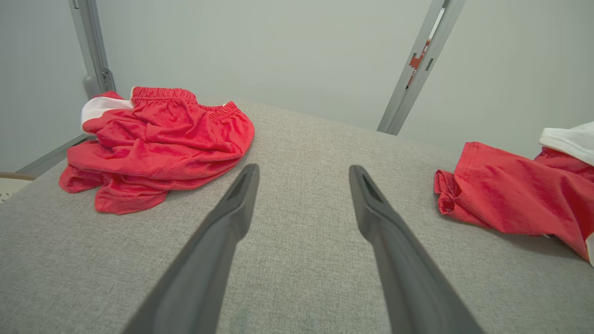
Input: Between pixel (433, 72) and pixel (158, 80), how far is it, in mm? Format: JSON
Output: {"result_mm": 872}
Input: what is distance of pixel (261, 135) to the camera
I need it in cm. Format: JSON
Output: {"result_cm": 34.1}
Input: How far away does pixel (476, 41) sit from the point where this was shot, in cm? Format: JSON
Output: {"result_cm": 58.6}
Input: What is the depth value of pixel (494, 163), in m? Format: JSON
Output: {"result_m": 0.288}
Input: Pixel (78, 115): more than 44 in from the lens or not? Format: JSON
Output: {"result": false}
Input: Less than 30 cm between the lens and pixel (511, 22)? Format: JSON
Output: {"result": false}
